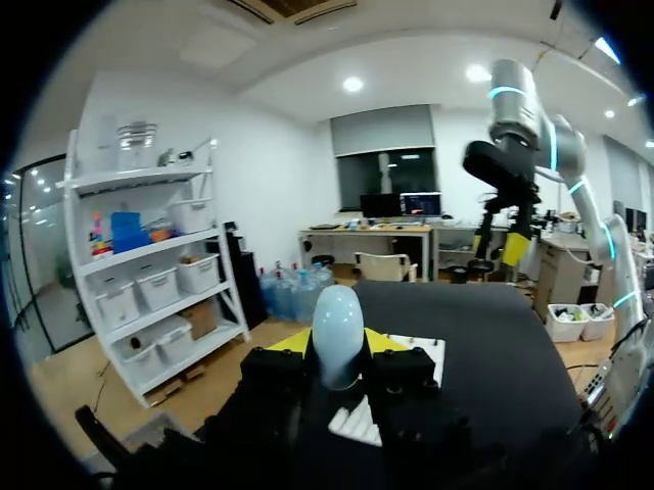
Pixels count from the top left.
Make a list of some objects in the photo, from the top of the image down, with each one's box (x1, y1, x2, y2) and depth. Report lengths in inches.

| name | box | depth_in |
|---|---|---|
| black computer monitor | [401, 192, 441, 216] | 104.1 |
| black computer monitor | [360, 193, 402, 217] | 113.0 |
| white storage bin | [168, 199, 215, 234] | 46.3 |
| wooden desk | [298, 225, 432, 283] | 86.9 |
| beige chair | [355, 252, 418, 283] | 65.1 |
| white storage bin | [177, 254, 219, 294] | 49.0 |
| white storage bin | [137, 267, 181, 311] | 38.8 |
| clear plastic container | [291, 271, 321, 324] | 73.0 |
| clear plastic container | [273, 271, 294, 320] | 75.8 |
| brown cardboard box | [180, 300, 217, 340] | 55.1 |
| white storage bin | [156, 315, 194, 365] | 41.2 |
| white storage shelf | [138, 321, 243, 394] | 59.9 |

